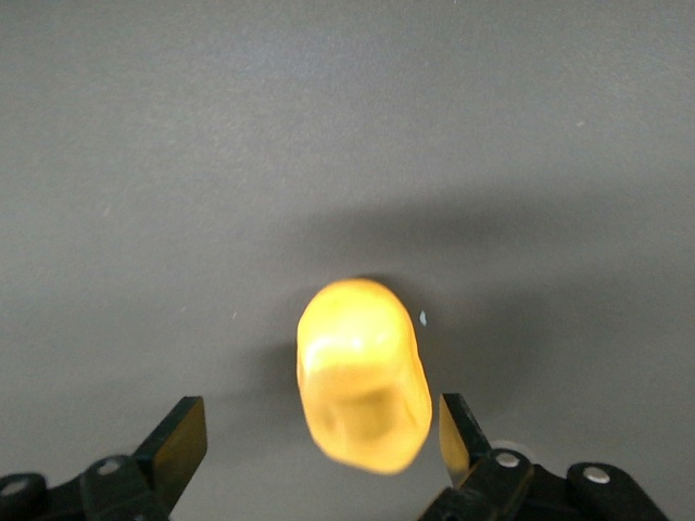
Q1. What distance separates the spot at 397,144 from the camera?
A1. 201 mm.

Q2. Is the spot at 90,125 in front of the potato, as seen from the camera?
A2. No.

Q3. Camera distance of the spot at 21,402?
A3. 230 mm.

